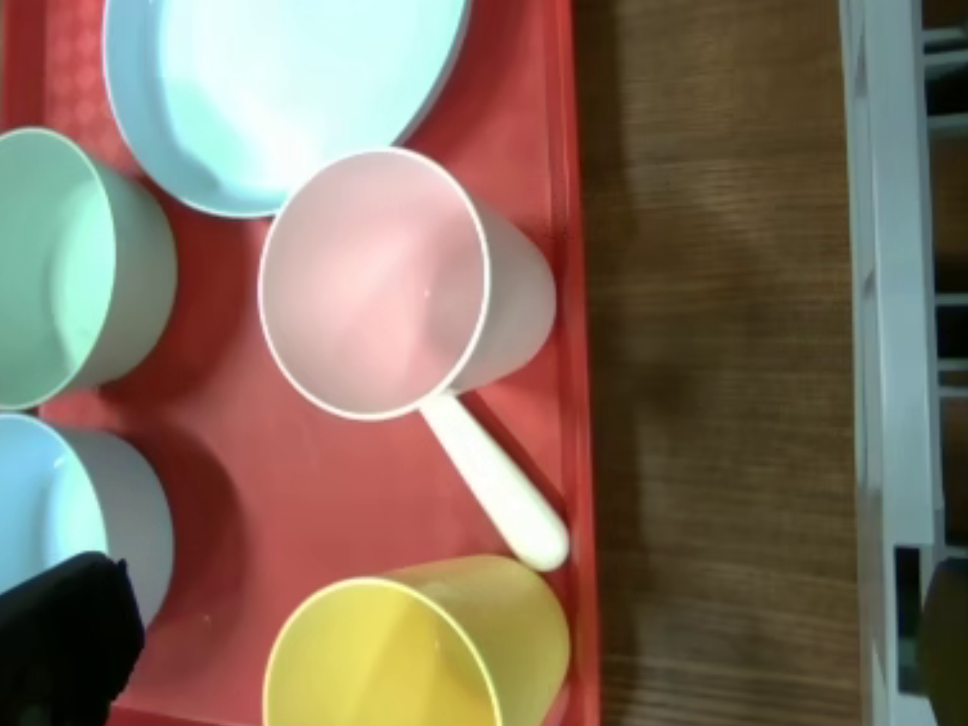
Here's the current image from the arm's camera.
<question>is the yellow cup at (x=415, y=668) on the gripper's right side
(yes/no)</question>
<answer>no</answer>
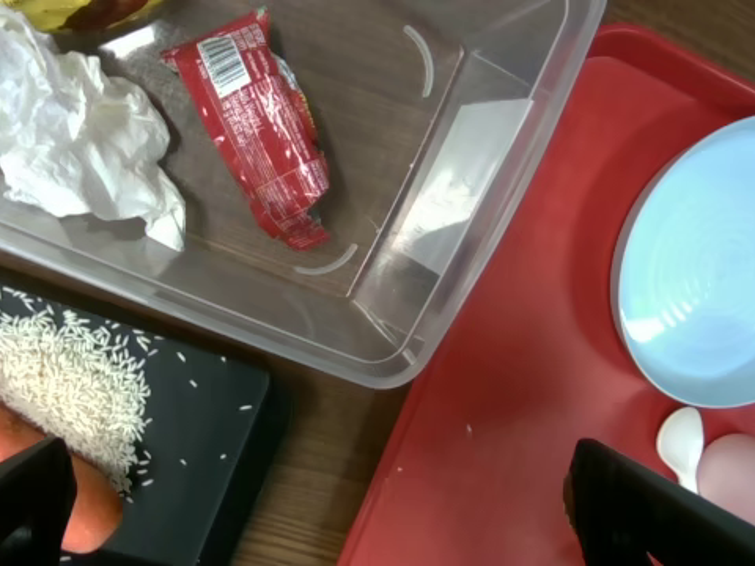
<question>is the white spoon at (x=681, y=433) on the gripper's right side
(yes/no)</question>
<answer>yes</answer>
